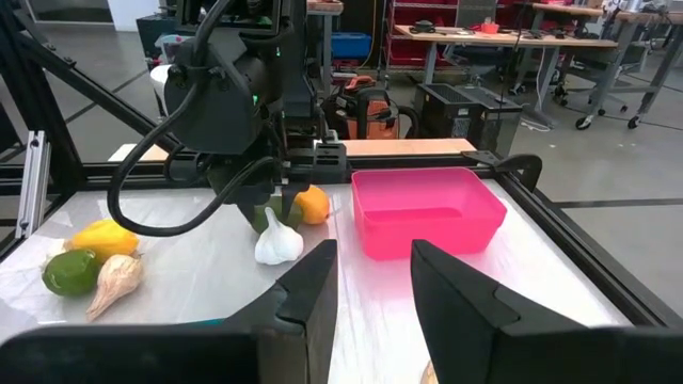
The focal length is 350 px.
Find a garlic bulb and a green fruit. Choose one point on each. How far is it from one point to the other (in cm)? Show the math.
Garlic bulb: pixel (279, 250), depth ≈ 42.7 cm
Green fruit: pixel (72, 268), depth ≈ 35.9 cm
Offset in the image plane ≈ 20.6 cm
Depth offset = 42.7 − 35.9 = 6.8 cm
Total distance = √(offset in the image plane² + depth offset²) = √(20.6² + 6.8²) = 21.7 cm
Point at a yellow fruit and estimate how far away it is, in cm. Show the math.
Position in the image: (316, 217)
Opposite edges: (303, 210), (327, 199)
Apparent span = √((327 − 303)² + (210 − 199)²) = 26 px
Real span ≈ 3.7 cm
Distance from the camera = focal length × real span ÷ apparent span = 350 × 3.7 ÷ 26 = 49.8 cm
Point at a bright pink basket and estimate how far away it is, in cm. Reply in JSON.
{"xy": [432, 204], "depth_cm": 54.2}
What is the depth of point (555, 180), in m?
2.355
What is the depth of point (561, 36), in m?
3.074
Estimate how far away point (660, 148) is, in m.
2.863
